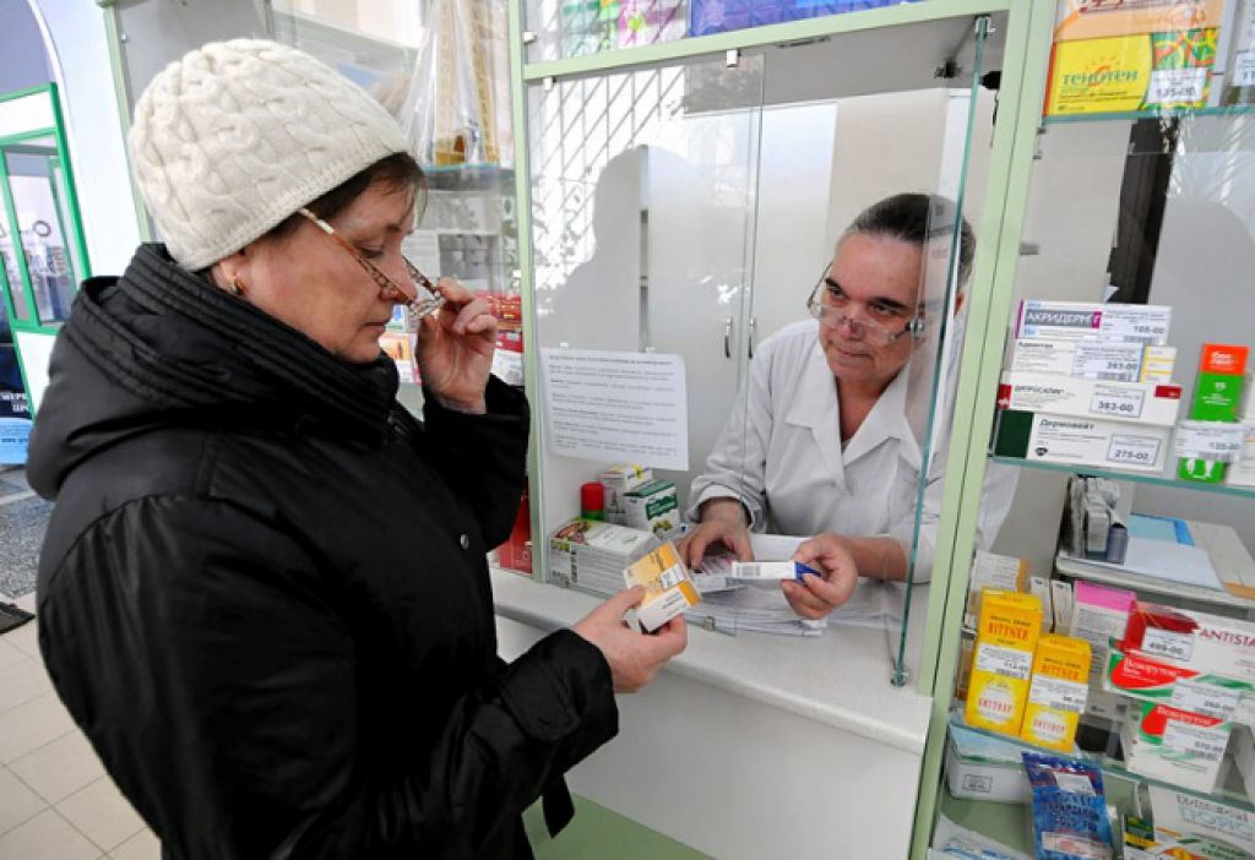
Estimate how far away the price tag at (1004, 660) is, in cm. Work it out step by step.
Edge pixels: (976, 656), (1032, 665)
True size ~ 8.7 cm
Size in the image = sqrt((1032 - 976)**2 + (665 - 656)**2) = 57 px
Focal length ~ 680 px
Distance from the camera = focal length * true size / size in the image = 680 * 8.7 / 57 = 103.8 cm
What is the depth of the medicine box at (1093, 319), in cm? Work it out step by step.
Edge pixels: (1017, 317), (1170, 326)
True size ~ 19.9 cm
Size in the image = sqrt((1170 - 1017)**2 + (326 - 317)**2) = 153 px
Distance from the camera = focal length * true size / size in the image = 680 * 19.9 / 153 = 88.4 cm
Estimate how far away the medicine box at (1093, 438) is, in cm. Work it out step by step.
Edge pixels: (993, 432), (1169, 452)
True size ~ 23.8 cm
Size in the image = sqrt((1169 - 993)**2 + (452 - 432)**2) = 177 px
Distance from the camera = focal length * true size / size in the image = 680 * 23.8 / 177 = 91.4 cm
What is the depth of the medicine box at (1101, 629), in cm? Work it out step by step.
Edge pixels: (1107, 586), (1085, 714)
True size ~ 20.0 cm
Size in the image = sqrt((1107 - 1085)**2 + (714 - 586)**2) = 130 px
Distance from the camera = focal length * true size / size in the image = 680 * 20.0 / 130 = 104.6 cm
